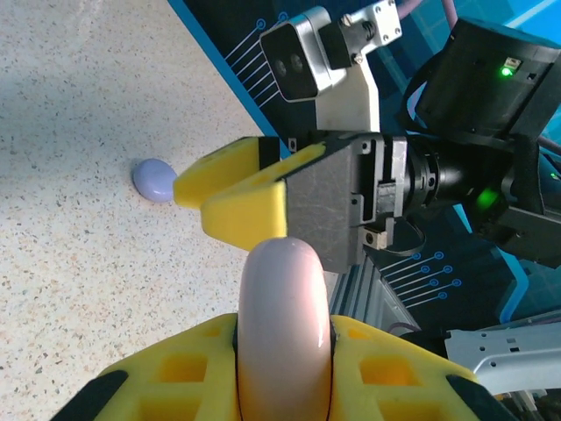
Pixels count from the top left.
depth of the purple case at (154,179) Answer: 35.0 centimeters
I'd like the distance from the camera to the point at (307,212). Answer: 14.2 centimeters
Which of the point at (12,296) and the point at (301,129) is at the front, depth-wise? Answer: the point at (12,296)
Distance of the point at (6,142) from the lens? Answer: 27.4 centimeters
Give me the range from the camera to the point at (531,253). Answer: 22.2 centimeters
What distance separates the point at (60,194) from the camera? Answer: 28.9 centimeters
Depth reading at the point at (60,332)? Answer: 24.3 centimeters
